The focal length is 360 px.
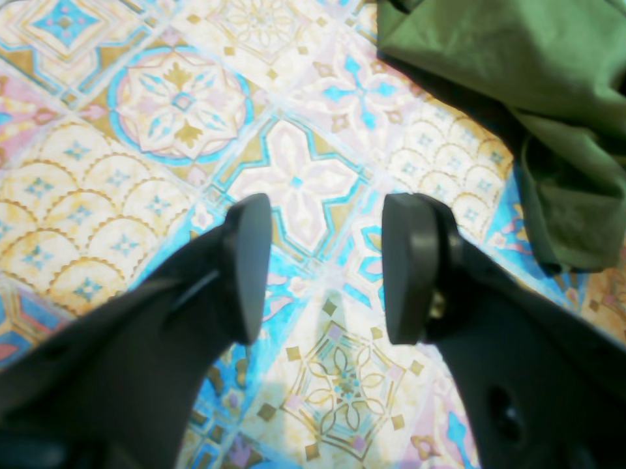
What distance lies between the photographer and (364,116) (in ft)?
0.85

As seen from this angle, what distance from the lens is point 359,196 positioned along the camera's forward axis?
24.2 cm

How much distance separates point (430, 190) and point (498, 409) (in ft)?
0.66

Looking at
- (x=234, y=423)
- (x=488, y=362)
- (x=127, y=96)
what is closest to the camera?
(x=488, y=362)

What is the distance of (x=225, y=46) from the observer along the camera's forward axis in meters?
0.25

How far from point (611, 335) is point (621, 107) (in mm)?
169

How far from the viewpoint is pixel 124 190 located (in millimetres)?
212

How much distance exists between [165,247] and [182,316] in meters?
0.14

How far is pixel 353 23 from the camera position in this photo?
0.28m

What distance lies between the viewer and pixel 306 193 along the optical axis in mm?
235

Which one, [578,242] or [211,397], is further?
[578,242]

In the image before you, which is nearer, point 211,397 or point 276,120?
point 211,397

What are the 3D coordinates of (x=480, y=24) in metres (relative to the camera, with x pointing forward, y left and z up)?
(0.249, -0.121, 0.153)

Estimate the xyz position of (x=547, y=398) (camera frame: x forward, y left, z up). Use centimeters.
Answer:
(5.8, -4.1, -2.8)

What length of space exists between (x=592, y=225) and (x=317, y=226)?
8.03 inches

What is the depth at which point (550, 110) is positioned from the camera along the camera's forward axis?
0.841 ft

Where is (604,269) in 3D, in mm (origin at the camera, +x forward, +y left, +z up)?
(266, -234, -28)

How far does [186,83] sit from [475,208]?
0.719 ft

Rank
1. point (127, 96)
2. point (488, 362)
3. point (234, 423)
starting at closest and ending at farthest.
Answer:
point (488, 362) < point (234, 423) < point (127, 96)

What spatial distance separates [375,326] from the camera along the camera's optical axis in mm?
221

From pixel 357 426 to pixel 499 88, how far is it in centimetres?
25.8

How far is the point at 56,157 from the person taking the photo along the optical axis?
8.29 inches

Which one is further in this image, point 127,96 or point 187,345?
point 127,96
